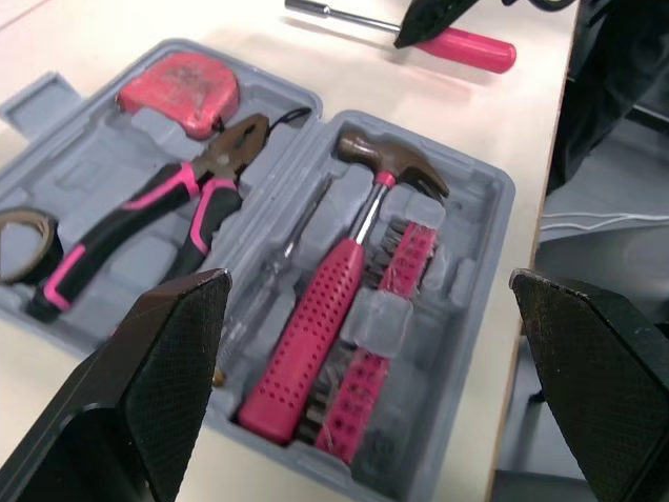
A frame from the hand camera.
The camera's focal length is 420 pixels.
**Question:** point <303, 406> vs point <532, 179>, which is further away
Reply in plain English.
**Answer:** For point <303, 406> versus point <532, 179>, the deeper object is point <532, 179>.

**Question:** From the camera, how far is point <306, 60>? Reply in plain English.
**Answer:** The estimated depth of point <306, 60> from the camera is 314 mm.

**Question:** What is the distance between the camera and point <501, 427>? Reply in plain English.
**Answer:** In this image, the depth of point <501, 427> is roughly 197 mm.

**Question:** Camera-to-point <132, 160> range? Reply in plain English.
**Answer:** Measured from the camera, point <132, 160> is 233 mm away.

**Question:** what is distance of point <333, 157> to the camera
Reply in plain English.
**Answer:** From the viewpoint of this photo, point <333, 157> is 252 mm away.

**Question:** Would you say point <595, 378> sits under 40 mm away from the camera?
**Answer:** no

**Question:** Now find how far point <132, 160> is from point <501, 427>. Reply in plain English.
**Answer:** Going straight from point <501, 427> to point <132, 160> covers 239 mm.

